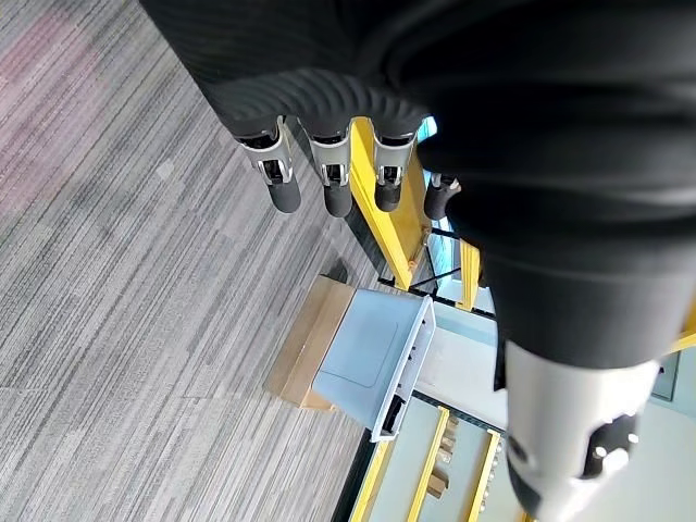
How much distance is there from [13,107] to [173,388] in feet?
1.909

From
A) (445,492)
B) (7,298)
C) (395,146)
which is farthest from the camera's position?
(445,492)

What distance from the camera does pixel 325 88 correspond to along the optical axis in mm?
83

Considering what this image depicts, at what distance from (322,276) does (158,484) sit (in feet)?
2.321

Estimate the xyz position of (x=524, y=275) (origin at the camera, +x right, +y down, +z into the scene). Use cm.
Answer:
(3.0, -0.1, 6.1)

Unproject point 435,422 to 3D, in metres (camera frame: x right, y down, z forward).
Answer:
(0.479, 0.852, 2.045)

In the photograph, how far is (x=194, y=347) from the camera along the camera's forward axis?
0.793 meters

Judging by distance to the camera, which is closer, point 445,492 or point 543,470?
point 543,470

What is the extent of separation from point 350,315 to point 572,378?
3.397 feet

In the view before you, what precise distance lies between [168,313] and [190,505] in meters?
0.584

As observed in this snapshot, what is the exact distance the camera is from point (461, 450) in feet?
6.535

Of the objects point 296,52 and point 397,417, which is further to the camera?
point 397,417

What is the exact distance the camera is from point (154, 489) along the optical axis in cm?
80.6

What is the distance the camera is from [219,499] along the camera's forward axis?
3.385 ft

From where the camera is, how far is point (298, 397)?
1017 mm

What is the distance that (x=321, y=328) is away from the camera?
1.089 m

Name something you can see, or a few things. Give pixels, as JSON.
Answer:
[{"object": "box", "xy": [375, 352]}]

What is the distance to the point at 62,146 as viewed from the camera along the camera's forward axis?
0.489 meters
